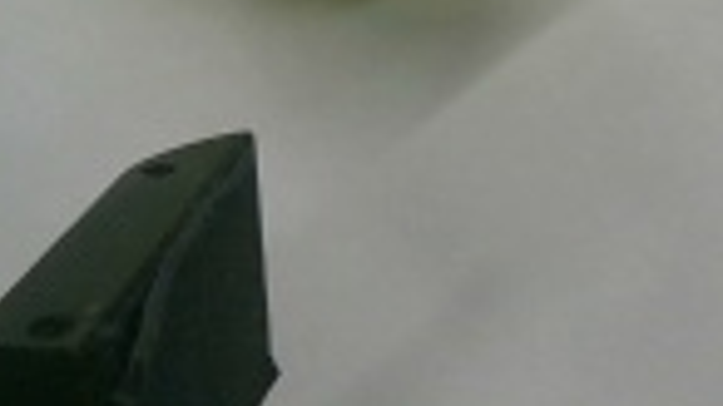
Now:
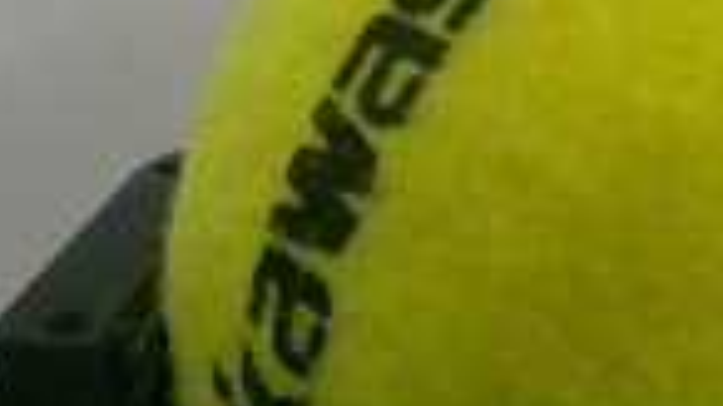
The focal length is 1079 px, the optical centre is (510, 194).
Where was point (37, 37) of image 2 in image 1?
out of view
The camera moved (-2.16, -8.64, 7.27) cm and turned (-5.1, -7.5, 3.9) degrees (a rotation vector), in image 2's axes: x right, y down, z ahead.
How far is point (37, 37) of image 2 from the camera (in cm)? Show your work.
Match in image 1: out of view, so can't triangulate
Depth ≈ 12.7 cm
